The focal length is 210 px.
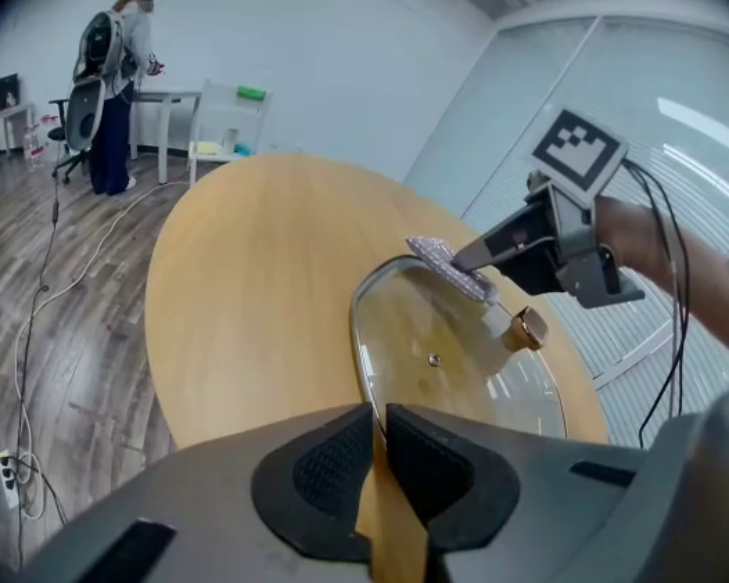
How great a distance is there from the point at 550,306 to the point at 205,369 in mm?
914

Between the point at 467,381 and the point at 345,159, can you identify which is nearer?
the point at 467,381

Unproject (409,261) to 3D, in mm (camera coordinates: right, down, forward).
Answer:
(55, -38, 252)

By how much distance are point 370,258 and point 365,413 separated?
6.98 inches

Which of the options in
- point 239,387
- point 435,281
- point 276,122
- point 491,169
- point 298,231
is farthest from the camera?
point 276,122

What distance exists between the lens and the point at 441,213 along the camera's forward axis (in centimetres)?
67.5

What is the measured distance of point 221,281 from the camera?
0.13 m

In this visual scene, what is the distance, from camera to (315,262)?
19.2cm

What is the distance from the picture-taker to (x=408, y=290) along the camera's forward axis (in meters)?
0.21

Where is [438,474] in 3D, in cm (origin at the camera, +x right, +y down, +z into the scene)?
(2.8, 7.1, 6.1)

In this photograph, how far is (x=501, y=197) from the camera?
90.8cm

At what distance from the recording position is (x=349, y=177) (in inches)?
18.69

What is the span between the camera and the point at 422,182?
166.2cm

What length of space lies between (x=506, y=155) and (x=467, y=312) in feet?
3.95

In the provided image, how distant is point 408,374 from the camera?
14.0cm

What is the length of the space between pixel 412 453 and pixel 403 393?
5.5cm

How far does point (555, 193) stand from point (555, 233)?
34 mm

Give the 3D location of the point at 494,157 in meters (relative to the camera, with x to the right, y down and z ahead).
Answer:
(0.732, -0.790, 0.976)

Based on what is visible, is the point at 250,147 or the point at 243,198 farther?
the point at 250,147

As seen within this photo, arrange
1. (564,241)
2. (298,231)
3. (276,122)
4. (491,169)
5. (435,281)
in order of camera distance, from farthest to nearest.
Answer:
(276,122), (491,169), (435,281), (298,231), (564,241)

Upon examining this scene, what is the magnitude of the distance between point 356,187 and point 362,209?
4.90 inches

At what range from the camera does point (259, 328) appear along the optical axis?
0.12m

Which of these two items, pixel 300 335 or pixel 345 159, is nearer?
pixel 300 335
